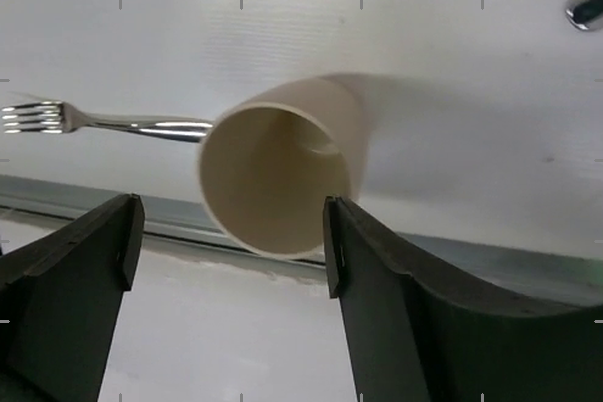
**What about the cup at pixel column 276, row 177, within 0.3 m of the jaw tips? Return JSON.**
{"answer": true}

